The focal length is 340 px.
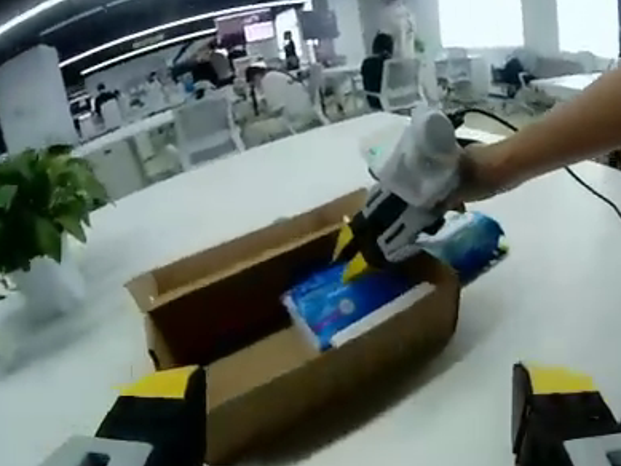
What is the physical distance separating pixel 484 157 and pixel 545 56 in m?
5.022

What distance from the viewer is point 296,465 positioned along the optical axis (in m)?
0.248

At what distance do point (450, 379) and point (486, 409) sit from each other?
4.9cm

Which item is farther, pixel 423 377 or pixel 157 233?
pixel 157 233

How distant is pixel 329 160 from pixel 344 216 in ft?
1.343

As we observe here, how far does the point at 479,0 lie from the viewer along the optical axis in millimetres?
3892

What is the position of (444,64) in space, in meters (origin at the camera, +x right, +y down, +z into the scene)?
(1.815, -2.359, 4.041)

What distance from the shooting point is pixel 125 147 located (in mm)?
2748

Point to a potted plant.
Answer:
(18, 221)

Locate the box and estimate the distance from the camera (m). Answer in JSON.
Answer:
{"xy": [305, 332], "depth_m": 0.355}

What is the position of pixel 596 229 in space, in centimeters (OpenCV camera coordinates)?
(46.0, -0.3, 40.6)

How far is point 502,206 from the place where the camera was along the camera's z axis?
52.6 centimetres

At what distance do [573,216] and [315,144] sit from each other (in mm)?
771

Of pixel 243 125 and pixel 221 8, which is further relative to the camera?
pixel 221 8

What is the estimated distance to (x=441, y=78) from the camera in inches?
162.53

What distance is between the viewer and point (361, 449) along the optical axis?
0.250 meters

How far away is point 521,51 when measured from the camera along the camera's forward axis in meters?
3.696

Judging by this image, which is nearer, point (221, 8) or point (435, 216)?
point (435, 216)

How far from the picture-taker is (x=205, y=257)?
0.494 meters
